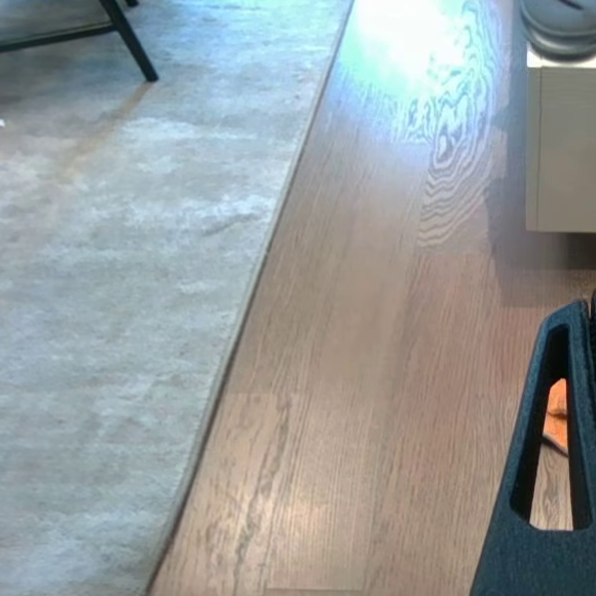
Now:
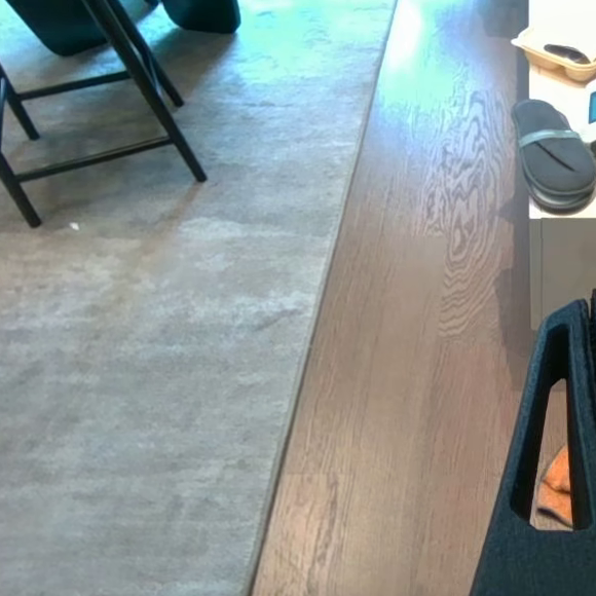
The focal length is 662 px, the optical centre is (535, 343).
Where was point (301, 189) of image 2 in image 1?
[266, 92]
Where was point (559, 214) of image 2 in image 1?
[564, 62]
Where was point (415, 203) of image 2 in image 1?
[395, 109]
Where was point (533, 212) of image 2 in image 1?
[532, 60]
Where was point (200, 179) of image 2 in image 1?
[151, 79]
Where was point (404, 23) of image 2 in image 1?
out of view
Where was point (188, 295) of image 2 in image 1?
[127, 197]
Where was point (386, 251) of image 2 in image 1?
[360, 156]
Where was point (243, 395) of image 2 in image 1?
[183, 304]
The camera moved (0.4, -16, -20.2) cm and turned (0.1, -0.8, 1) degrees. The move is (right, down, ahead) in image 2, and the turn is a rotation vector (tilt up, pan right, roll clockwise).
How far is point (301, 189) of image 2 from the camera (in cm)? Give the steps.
In image 1: (266, 92)
Lens distortion: small
Without the rotation = (266, 92) rotated by (-0.1, 0.8, -1) degrees = (273, 99)
Shift in y = 99 - 189 = -90 px
Pixels from centre = 99 - 343 = -244 px
Depth = (focal length · move down - pixels from centre · move ahead) / shift = (662 · (-16) - (-244) · (-20.2)) / (-90) = (-10592 - 4928.8) / (-90) = -15520.8 / (-90) = 172.5 cm
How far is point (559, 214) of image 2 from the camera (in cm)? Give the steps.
In image 1: (564, 62)
Lens distortion: small
Without the rotation = (564, 62) rotated by (-0.1, 0.8, -1) degrees = (568, 63)
Shift in y = 63 - 214 = -151 px
Pixels from centre = 63 - 343 = -280 px
Depth = (focal length · move down - pixels from centre · move ahead) / shift = (662 · (-16) - (-280) · (-20.2)) / (-151) = (-10592 - 5656) / (-151) = -16248 / (-151) = 107.6 cm
